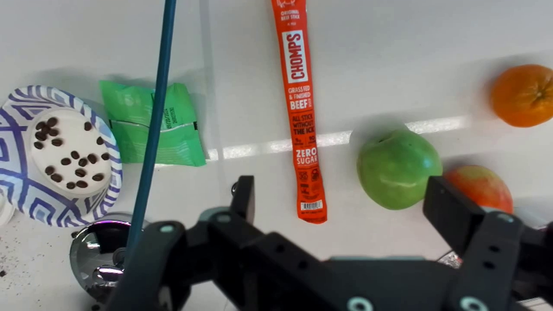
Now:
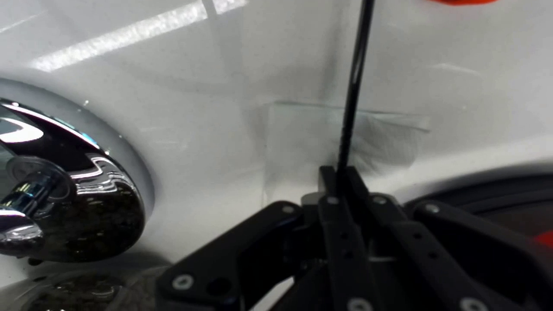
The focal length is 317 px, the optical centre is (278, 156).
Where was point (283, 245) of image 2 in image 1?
on the gripper
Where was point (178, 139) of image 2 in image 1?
hidden
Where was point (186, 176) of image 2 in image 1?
hidden
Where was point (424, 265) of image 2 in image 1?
on the gripper
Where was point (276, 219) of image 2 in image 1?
on the gripper
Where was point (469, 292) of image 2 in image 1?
on the gripper
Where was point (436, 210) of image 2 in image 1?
on the gripper
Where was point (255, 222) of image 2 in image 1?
on the gripper
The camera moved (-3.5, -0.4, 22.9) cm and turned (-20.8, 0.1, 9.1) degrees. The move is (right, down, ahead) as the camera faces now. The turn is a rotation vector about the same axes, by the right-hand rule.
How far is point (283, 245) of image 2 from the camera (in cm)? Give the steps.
In image 1: it moves with the camera, so can't triangulate
Depth ~ 11.9 cm
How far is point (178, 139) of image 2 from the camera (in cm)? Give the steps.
In image 1: hidden, so can't triangulate
Depth ~ 17.0 cm
